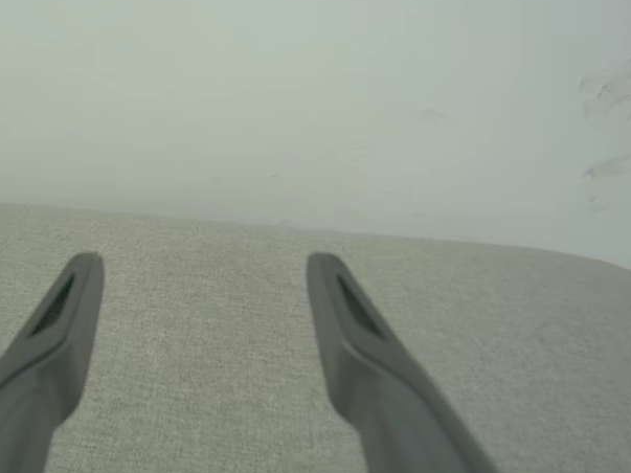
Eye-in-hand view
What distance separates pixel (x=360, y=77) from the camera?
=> roughly 58.2 centimeters
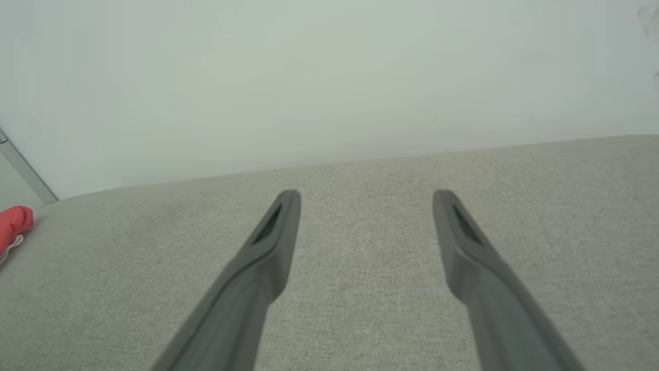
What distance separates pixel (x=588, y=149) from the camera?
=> roughly 36.8 centimeters
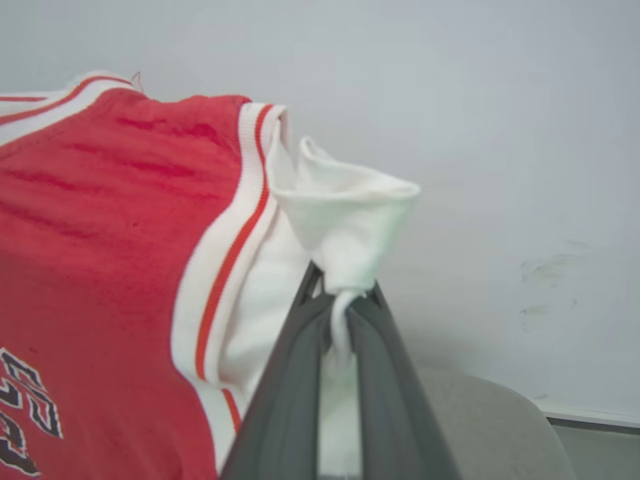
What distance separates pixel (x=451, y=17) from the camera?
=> roughly 31.9 centimeters
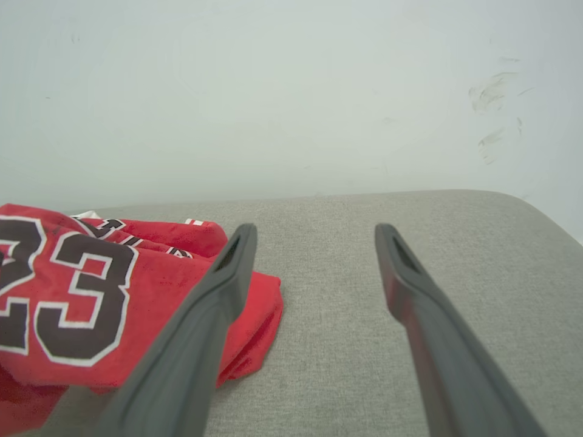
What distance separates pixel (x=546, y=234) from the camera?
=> roughly 34.3 centimeters
